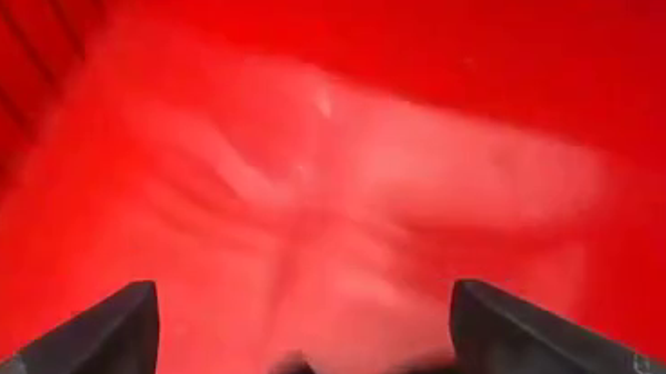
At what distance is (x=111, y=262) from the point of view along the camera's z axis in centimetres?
32.0

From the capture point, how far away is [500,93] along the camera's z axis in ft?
1.209

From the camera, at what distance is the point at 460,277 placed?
324 millimetres

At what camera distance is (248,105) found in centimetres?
36.7

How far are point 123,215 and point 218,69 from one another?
0.369 feet

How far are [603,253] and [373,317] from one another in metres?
0.127

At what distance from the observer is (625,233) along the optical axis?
0.337m

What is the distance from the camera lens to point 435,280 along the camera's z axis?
323 millimetres

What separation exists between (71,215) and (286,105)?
147mm

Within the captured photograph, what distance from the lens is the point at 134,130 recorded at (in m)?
0.354

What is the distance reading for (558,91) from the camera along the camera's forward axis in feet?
1.213

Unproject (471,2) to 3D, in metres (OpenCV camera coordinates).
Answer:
(0.086, -0.117, 0.391)

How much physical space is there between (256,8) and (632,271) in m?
0.269

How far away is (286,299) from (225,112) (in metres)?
0.125

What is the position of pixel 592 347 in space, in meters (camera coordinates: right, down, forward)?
(0.034, 0.021, 0.081)

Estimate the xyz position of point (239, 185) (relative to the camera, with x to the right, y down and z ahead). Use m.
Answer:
(-0.056, -0.001, 0.346)

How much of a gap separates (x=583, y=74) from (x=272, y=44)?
0.189 m

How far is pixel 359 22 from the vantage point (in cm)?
38.4
